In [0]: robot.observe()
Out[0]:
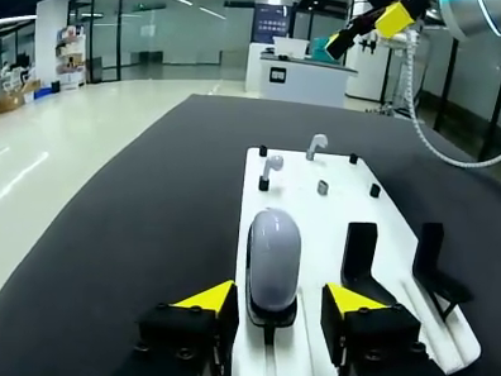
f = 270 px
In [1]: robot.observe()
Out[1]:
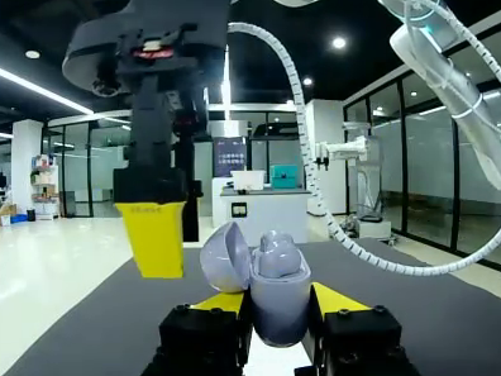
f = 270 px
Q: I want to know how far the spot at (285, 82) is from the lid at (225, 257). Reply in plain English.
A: The Euclidean distance from the spot at (285, 82) to the lid at (225, 257) measures 4.88m.
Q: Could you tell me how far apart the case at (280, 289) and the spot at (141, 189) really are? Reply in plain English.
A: From the case at (280, 289) to the spot at (141, 189) it is 0.06m.
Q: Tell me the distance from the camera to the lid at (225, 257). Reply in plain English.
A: Seen from the camera, the lid at (225, 257) lies at a depth of 0.10m.
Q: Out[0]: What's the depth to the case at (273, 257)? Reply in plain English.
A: The image puts the case at (273, 257) at a depth of 0.11m.
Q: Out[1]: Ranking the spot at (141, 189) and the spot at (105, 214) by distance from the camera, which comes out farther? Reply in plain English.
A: Between the spot at (141, 189) and the spot at (105, 214), the greater distance from the camera belongs to the spot at (105, 214).
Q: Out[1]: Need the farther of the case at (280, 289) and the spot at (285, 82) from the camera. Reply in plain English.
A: Looking at the case at (280, 289) and the spot at (285, 82), the one further back is the spot at (285, 82).
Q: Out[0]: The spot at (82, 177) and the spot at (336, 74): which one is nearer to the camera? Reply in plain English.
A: Looking at the spot at (82, 177) and the spot at (336, 74), what sits nearer the lens is the spot at (82, 177).
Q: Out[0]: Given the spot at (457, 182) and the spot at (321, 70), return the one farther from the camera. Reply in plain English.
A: Between the spot at (321, 70) and the spot at (457, 182), the one that lies farther from the camera is the spot at (321, 70).
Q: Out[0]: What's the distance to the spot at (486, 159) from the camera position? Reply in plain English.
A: Relative to the camera, the spot at (486, 159) sits at a depth of 2.01m.
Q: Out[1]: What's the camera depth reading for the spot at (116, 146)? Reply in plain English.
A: The depth at the spot at (116, 146) is 4.99m.
